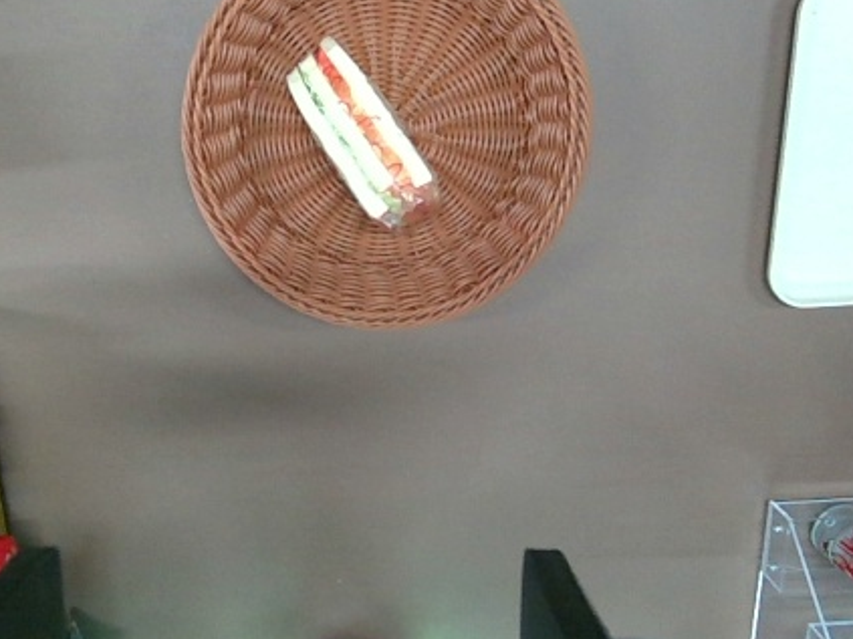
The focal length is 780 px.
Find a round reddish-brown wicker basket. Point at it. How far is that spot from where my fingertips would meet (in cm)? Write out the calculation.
Where the fingertips would meet: at (298, 561), depth ≈ 16.3 cm
Round reddish-brown wicker basket: at (446, 19), depth ≈ 57.8 cm
Ahead = object depth − fingertip depth = 57.8 − 16.3 = 41.5 cm
Right of the fingertips ≈ 7.9 cm
Down from the fingertips ≈ -26.8 cm
Straight-line distance = √(ahead² + right² + down²) = √(41.5² + 7.9² + (-26.8)²) = 50.0 cm
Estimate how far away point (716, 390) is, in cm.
67.8
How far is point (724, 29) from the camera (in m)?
0.594
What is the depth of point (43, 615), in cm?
14.0
